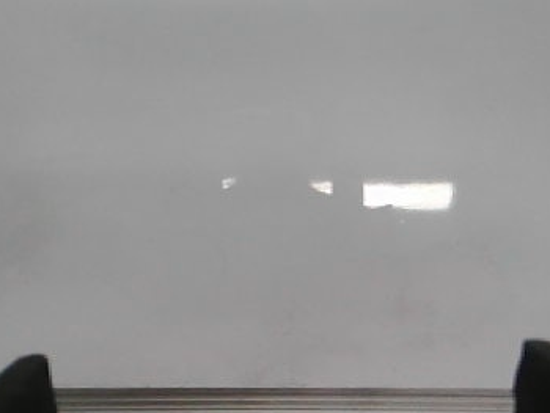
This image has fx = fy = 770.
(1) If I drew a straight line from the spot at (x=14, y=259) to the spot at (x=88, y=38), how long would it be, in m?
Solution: Approx. 0.086 m
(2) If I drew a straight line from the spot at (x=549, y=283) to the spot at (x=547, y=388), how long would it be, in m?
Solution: Approx. 0.197 m
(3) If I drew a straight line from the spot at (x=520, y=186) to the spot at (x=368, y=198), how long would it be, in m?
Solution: Approx. 0.056 m
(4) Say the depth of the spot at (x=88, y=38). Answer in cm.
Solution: Approx. 27.9 cm
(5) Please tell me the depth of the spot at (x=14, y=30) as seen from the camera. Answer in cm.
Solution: Approx. 27.9 cm
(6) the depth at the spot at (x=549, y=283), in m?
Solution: Approx. 0.287 m
